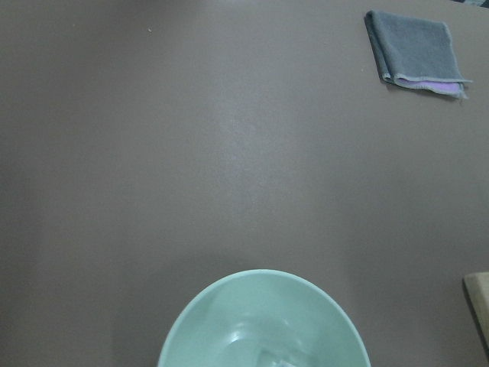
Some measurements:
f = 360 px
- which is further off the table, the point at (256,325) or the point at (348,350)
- The point at (348,350)
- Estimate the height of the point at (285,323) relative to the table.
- Roughly 0.9 inches
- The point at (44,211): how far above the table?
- Roughly 0.0 inches
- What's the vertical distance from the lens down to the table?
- Roughly 11.1 inches
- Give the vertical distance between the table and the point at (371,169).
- Roughly 0.0 inches
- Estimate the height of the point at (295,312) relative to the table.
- Roughly 1.4 inches
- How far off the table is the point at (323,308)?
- Roughly 2.0 inches
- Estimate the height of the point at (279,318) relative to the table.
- Roughly 1.0 inches
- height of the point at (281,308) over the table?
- Roughly 1.3 inches
